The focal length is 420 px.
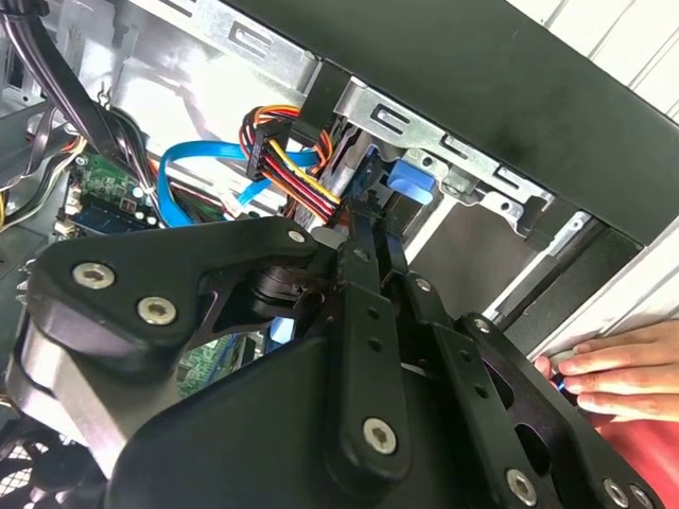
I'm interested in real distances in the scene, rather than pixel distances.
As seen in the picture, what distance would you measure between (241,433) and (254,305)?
0.169ft

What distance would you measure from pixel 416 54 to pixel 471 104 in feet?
0.074

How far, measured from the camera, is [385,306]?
0.322 feet

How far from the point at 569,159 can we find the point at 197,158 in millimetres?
256

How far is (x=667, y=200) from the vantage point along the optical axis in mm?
141

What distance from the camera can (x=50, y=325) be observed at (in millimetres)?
66

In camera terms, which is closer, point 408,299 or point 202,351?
point 408,299

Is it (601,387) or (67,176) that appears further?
(601,387)

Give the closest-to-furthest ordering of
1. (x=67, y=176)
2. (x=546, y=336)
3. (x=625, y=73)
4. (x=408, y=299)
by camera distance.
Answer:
(x=408, y=299) → (x=546, y=336) → (x=625, y=73) → (x=67, y=176)

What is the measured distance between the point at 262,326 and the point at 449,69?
0.294ft

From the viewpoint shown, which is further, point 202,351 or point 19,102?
point 202,351

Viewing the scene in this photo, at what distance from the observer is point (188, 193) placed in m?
0.282

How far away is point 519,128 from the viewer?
0.422ft

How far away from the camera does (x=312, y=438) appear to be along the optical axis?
0.068 meters

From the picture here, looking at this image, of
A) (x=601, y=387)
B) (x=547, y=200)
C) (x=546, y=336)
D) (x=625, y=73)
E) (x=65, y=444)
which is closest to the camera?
(x=547, y=200)

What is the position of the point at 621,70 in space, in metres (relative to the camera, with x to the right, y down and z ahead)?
(0.194, -0.124, 0.284)

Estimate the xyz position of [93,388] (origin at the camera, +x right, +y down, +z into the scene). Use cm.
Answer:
(-3.8, 2.1, 6.5)

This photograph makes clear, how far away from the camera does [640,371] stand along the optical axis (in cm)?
36.2

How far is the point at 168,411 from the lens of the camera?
62 mm

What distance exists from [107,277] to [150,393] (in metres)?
0.021

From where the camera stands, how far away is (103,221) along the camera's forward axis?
30.0 centimetres

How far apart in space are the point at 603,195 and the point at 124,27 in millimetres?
234

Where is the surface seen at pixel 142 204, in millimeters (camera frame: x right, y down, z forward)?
(-144, -35, 310)
